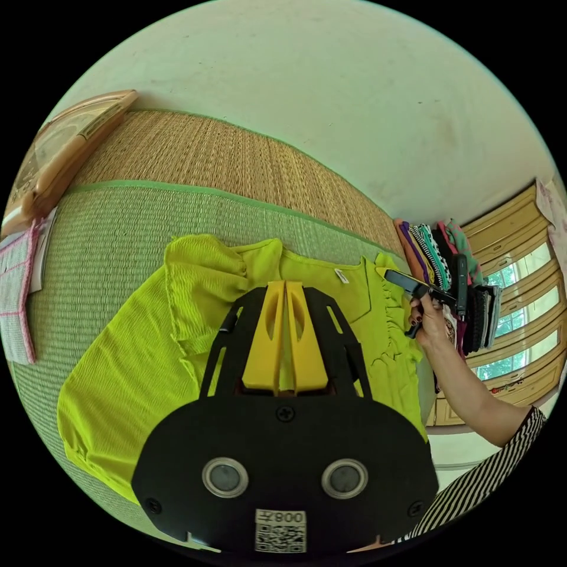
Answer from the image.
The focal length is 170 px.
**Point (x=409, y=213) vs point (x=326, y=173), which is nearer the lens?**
Point (x=326, y=173).

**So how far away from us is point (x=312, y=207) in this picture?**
34.1 cm.

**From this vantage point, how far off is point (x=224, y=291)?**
15.6 cm.

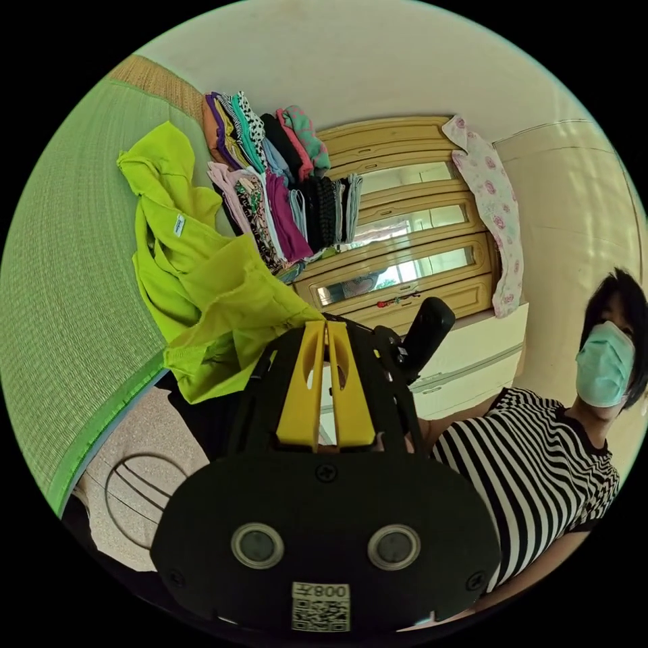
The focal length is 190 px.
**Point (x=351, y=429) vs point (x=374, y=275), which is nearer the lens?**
Point (x=351, y=429).

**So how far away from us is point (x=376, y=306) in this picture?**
160.5 cm.

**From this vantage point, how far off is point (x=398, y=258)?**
141.6 cm.

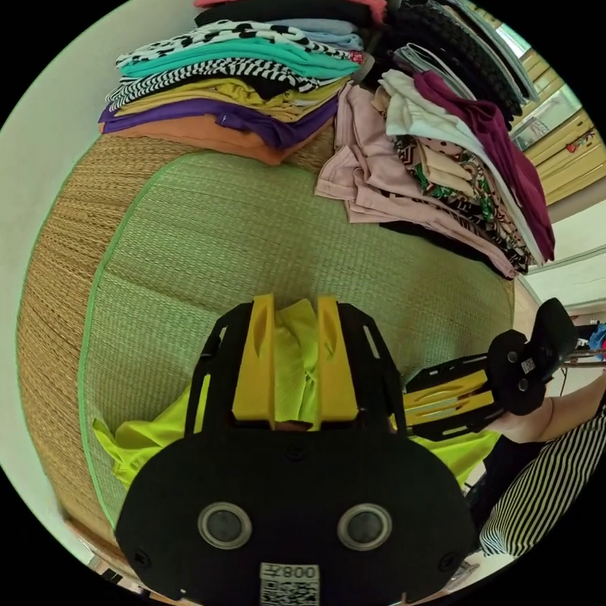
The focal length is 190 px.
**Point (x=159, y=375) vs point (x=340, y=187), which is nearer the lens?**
Point (x=159, y=375).

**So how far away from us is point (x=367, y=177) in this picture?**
21.1 cm.

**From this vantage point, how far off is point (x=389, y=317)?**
22.9 cm.

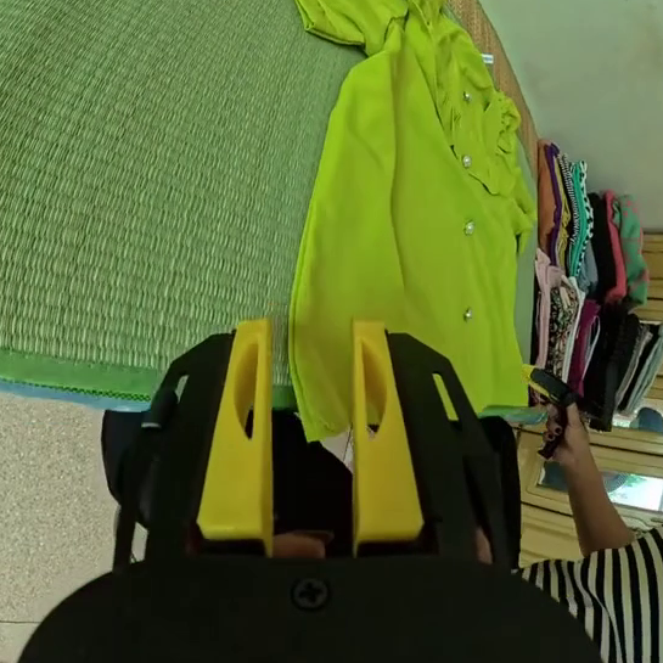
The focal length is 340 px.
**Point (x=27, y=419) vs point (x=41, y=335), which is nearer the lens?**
Point (x=41, y=335).

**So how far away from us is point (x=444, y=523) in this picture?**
6.2 cm.

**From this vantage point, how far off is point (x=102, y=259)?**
14.7 cm.

